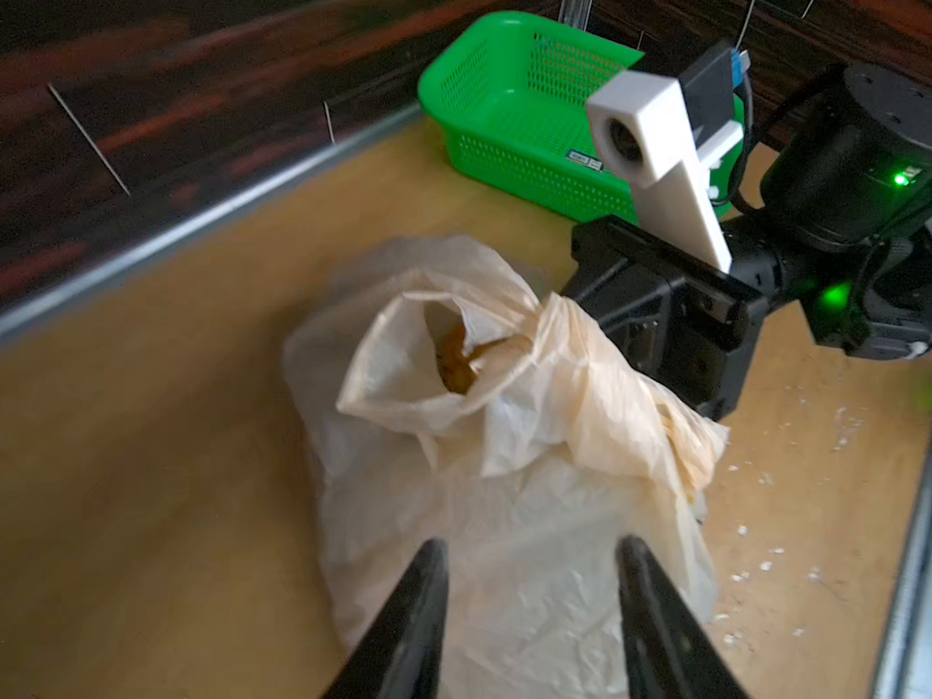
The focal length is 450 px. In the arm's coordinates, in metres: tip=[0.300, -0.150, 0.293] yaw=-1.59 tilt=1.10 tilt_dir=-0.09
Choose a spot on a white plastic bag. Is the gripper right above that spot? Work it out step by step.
White plastic bag: at (608, 484)
Spot straight below the gripper: (468, 627)
Error right in the image ≈ 0.048 m
Error up in the image ≈ 0.039 m
Image right, in the arm's axes = (cos(yaw), sin(yaw)) = (cos(-1.59), sin(-1.59)) = (-0.019, -1.000)
Image up, in the arm's axes = (-sin(yaw), cos(yaw)) = (1.000, -0.019)
Move = error right · image right + error up · image up = 0.048 · (-0.019, -1.000) + 0.039 · (1.000, -0.019) = (0.038, -0.049) m
New position = tip + move = (0.300, -0.150) + (0.038, -0.049) = (0.338, -0.199) m
Distance to move = √(0.038² + (-0.049)²) = 0.062 m
Lined up (within 0.02 m)? 0.062 ≥ 0.02, so no
